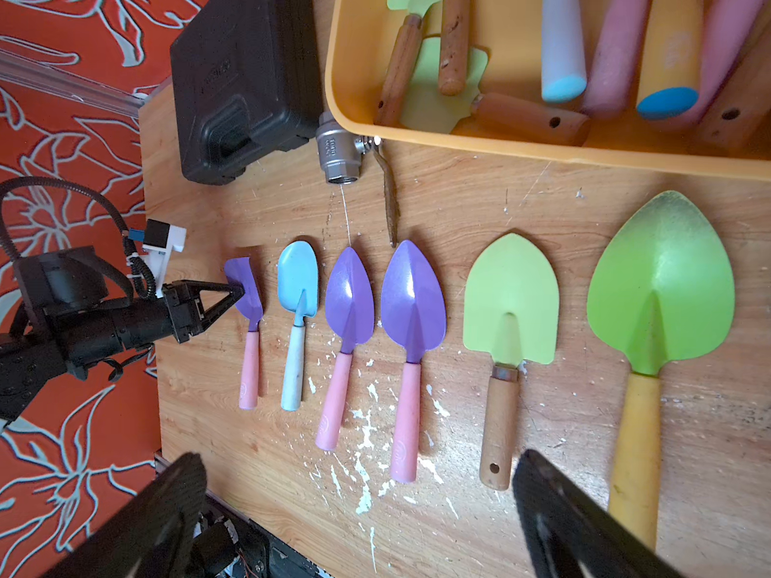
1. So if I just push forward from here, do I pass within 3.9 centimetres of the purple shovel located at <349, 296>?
Nope.
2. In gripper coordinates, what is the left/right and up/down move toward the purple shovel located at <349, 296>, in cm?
left 1.5; down 8.8
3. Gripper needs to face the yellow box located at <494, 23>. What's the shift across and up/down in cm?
right 10.6; up 14.7
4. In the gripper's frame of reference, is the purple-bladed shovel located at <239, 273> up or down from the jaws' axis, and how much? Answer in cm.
down 11.1
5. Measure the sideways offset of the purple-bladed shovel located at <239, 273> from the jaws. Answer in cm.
left 17.8
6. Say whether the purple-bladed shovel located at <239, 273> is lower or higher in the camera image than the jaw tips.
Higher.
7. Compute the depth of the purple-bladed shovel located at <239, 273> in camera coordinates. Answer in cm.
47.3
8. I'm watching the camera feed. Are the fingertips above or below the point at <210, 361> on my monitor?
Below.
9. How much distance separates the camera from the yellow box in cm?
26.4
